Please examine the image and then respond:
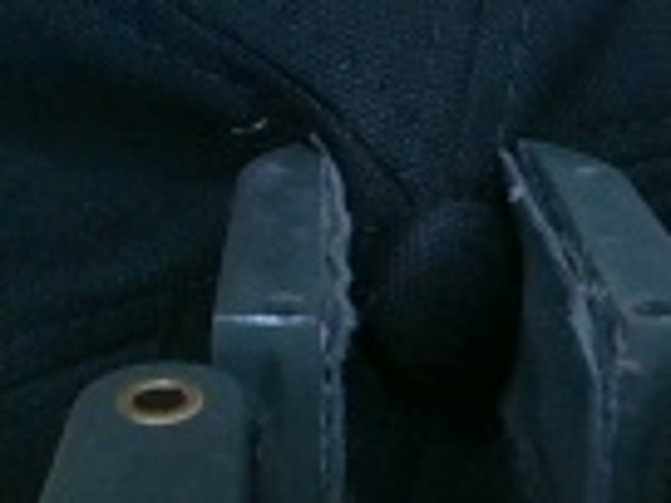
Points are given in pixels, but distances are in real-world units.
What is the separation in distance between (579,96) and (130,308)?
5.6 cm

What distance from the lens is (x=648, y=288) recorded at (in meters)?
0.08

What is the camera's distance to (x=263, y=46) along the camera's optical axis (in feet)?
0.35

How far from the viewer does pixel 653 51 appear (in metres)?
0.12

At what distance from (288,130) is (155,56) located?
0.052 feet

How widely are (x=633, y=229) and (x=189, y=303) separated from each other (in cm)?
4.8

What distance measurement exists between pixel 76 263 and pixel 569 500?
0.06m

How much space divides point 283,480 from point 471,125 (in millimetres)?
45

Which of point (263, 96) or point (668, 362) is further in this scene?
point (263, 96)

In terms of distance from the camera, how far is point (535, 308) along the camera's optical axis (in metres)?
0.10

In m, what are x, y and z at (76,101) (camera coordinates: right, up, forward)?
(-0.028, 0.017, 0.116)

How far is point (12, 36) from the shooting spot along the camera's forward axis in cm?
11.4

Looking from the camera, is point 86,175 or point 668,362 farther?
point 86,175

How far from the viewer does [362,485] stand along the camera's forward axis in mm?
110

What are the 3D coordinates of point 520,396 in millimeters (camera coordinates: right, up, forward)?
(17, -14, 103)

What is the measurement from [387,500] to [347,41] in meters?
0.05

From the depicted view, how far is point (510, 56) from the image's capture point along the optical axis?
112mm

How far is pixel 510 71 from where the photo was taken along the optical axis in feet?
0.37

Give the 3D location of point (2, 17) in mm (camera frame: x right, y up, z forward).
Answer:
(-36, 25, 114)

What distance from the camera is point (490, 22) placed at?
112 millimetres
